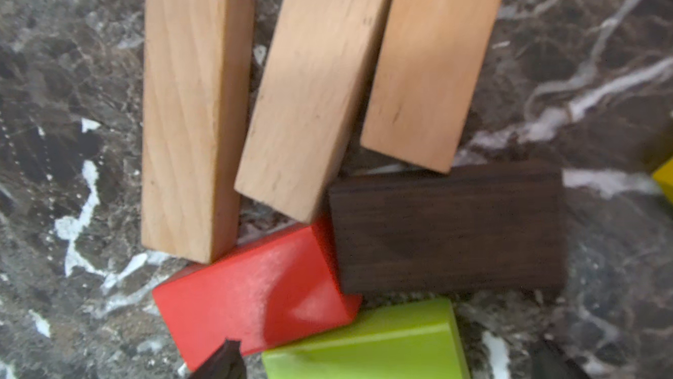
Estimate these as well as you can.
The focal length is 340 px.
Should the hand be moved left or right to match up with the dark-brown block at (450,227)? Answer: right
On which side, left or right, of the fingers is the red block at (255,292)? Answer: left
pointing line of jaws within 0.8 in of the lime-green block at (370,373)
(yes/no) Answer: Yes.
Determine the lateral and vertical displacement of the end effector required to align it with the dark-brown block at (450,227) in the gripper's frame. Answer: Right by 0.6 in, up by 1.4 in.
